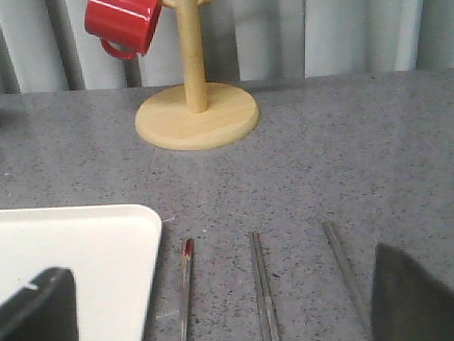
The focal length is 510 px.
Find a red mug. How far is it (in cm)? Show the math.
Location: (122, 15)
Opposite edges: (87, 7), (155, 28)
Apparent size = sqrt((155 - 87)^2 + (28 - 7)^2) = 71 px
True size: about 7.0 cm
Distance from the camera = focal length * true size / apparent size = 510 * 7.0 / 71 = 50.3 cm
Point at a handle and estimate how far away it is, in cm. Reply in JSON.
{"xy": [186, 247], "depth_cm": 42.9}
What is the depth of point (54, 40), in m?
0.695
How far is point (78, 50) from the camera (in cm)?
68.7
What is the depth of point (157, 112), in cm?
61.3
